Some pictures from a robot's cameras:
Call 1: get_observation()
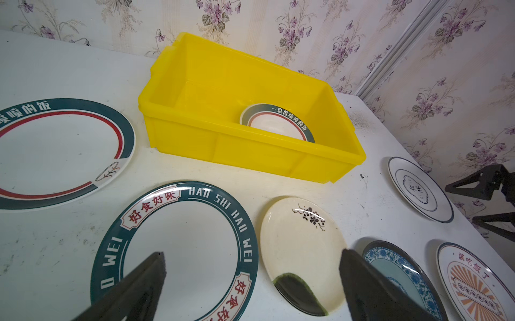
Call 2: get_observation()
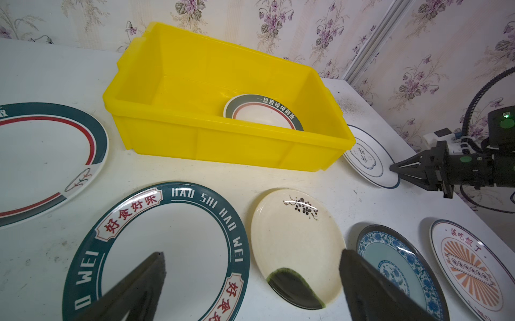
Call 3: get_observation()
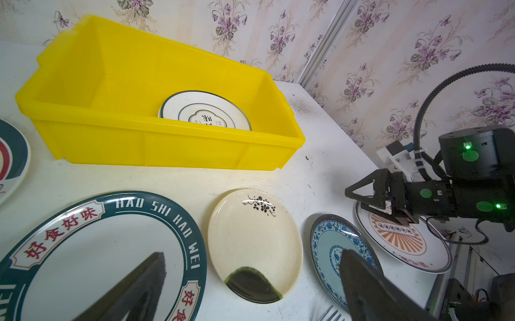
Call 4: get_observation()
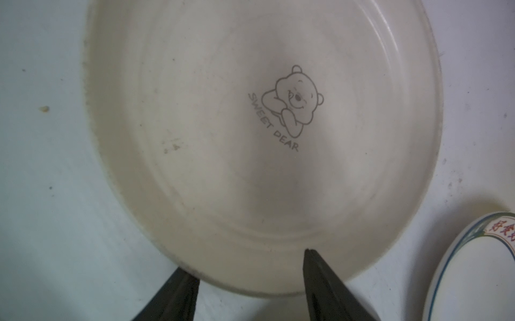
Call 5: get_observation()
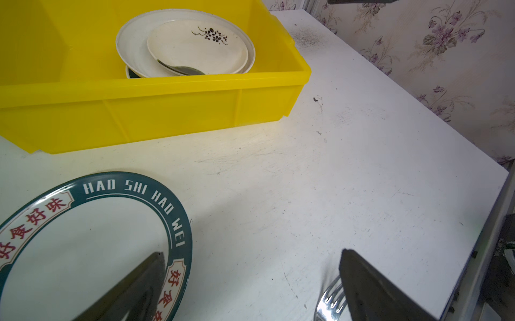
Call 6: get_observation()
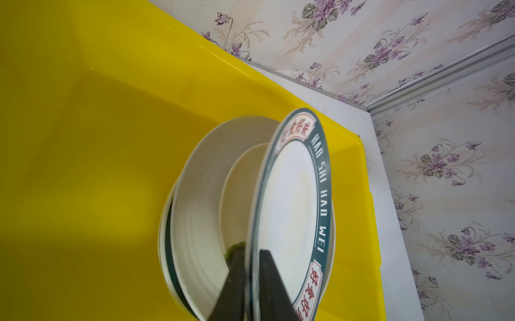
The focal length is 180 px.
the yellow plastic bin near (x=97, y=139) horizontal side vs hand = left
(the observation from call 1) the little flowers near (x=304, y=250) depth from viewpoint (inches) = 11.1
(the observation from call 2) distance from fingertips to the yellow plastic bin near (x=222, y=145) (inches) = 7.9
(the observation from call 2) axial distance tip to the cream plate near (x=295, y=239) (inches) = 5.2
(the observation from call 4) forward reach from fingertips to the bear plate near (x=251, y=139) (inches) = 1.8
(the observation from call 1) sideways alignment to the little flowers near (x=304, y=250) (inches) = 3.2 right
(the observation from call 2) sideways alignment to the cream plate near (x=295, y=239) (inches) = 2.6 right
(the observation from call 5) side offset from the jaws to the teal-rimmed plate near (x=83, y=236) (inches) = 7.0 left
